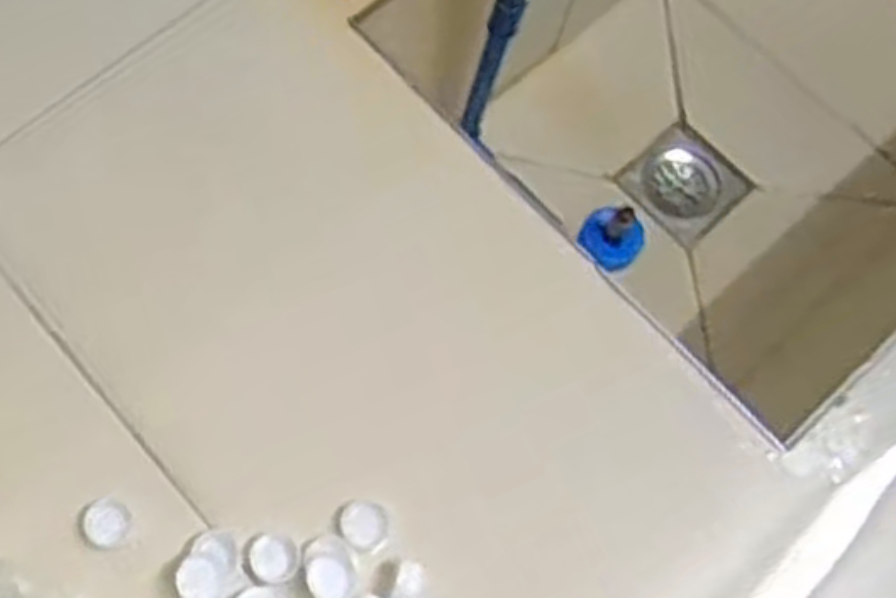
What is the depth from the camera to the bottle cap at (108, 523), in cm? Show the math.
Edges: (77, 523), (131, 523)
True size across the view ≈ 3.1 cm
Size in pixels = 131 − 77 = 54 px
Focal length ≈ 1170 px
Depth = focal length × true size ÷ size in pixels = 1170 × 3.1 ÷ 54 = 67.2 cm
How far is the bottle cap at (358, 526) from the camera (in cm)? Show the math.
Edges: (333, 524), (390, 524)
True size across the view ≈ 3.3 cm
Size in pixels = 390 − 333 = 57 px
Depth = focal length × true size ÷ size in pixels = 1170 × 3.3 ÷ 57 = 67.7 cm
